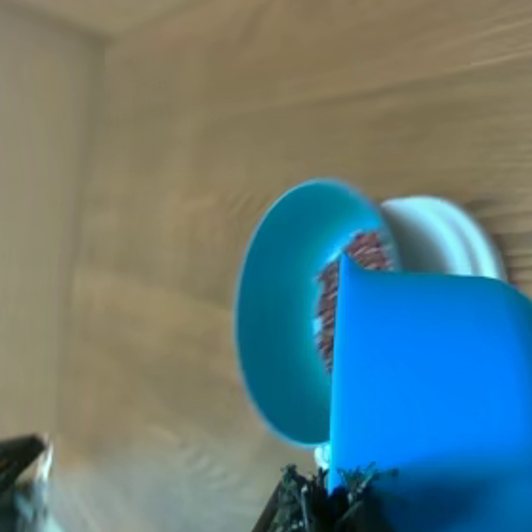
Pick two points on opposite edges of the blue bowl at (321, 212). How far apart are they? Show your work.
True span: about 16.3 cm
Edges: (261, 413), (350, 188)
Span in pixels = sqrt((350 - 261)^2 + (413 - 188)^2) = 242 px
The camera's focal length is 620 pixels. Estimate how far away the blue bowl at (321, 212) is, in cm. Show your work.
Distance = focal length * true span / span in pixels = 620 * 16.3 / 242 = 41.8 cm
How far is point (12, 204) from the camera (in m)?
1.006
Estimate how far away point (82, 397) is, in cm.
97.2
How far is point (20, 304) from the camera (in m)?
1.035
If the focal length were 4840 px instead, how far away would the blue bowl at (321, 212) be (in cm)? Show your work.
Distance = focal length * true span / span in pixels = 4840 * 16.3 / 242 = 326.0 cm
